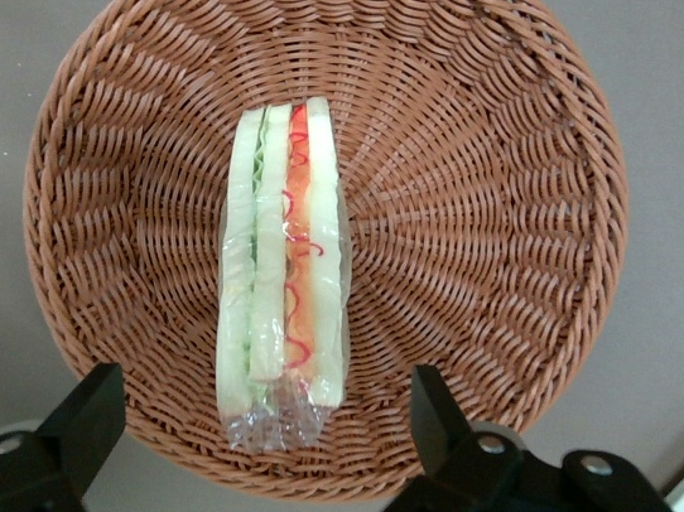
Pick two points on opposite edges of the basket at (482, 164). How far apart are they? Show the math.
True span ≈ 28.9 cm
Edge pixels: (53, 335), (590, 74)
Span in pixels = √((590 - 53)² + (335 - 74)²) = 597 px
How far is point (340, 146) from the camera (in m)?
0.265
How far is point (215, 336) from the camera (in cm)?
29.4
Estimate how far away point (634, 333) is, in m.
0.299
